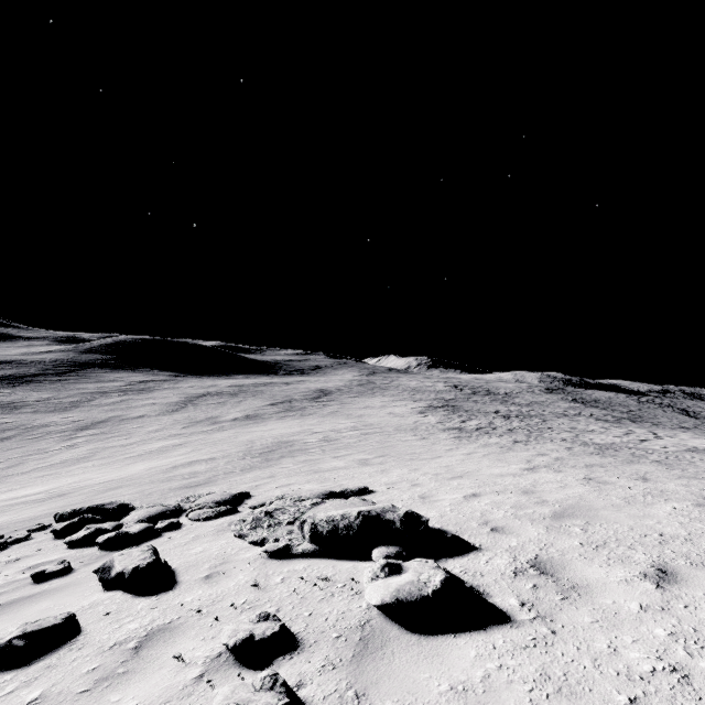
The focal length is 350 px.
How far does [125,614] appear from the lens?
4066 millimetres

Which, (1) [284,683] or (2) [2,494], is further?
(2) [2,494]

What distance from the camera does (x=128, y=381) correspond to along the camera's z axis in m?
67.2

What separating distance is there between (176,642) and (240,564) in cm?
183

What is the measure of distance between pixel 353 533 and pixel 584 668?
9.93 ft

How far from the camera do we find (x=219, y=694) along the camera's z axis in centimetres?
244

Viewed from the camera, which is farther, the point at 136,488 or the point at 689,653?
the point at 136,488

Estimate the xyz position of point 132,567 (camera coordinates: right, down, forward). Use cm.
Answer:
(-297, 291, 476)

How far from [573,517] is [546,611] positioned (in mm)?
3044

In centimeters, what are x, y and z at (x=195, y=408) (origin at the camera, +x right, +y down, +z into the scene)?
(-1964, 696, 4409)

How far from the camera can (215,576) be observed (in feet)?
15.8

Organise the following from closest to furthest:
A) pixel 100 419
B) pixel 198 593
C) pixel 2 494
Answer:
pixel 198 593 < pixel 2 494 < pixel 100 419

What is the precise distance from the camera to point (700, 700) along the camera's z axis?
2121 millimetres

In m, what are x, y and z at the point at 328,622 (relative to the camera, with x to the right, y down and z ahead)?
(-0.23, 2.60, 3.39)

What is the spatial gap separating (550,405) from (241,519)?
186 ft

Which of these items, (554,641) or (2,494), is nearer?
(554,641)

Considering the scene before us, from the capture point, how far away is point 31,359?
78938 mm

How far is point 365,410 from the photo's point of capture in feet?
134

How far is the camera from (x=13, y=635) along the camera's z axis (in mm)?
3574

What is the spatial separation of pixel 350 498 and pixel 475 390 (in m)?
66.3

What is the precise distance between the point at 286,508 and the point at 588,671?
5.07 m

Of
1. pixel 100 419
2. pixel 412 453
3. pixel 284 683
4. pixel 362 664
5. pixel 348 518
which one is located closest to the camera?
pixel 284 683

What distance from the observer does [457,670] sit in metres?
2.58
